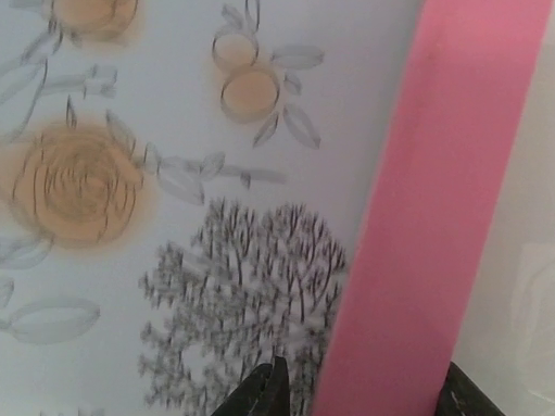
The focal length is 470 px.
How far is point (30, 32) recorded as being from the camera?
0.111 m

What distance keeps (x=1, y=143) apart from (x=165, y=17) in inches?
1.79

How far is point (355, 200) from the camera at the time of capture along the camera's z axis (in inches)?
3.95

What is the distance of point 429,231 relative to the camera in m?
0.080

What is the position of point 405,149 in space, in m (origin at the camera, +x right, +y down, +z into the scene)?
(0.023, -0.010, 0.081)

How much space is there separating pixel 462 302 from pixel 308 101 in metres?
0.052

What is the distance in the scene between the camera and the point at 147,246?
4.25 inches

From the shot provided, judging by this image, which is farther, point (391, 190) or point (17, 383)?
point (17, 383)

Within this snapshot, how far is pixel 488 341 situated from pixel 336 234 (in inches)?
1.59

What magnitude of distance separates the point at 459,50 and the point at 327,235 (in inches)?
1.79

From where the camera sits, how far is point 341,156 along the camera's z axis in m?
0.101

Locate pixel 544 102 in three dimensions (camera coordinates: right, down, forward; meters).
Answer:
(0.055, -0.022, 0.090)

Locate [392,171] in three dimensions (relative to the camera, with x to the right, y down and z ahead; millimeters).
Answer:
(20, -7, 81)

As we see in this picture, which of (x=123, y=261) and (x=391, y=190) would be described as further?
(x=123, y=261)

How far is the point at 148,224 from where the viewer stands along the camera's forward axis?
0.353 ft

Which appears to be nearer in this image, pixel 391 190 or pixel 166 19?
pixel 391 190

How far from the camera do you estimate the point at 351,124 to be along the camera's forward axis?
0.328ft

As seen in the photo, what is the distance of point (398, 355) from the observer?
8.2 centimetres

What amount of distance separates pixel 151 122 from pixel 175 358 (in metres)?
0.052

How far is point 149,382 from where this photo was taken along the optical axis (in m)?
0.109

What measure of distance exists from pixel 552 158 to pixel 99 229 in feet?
0.323
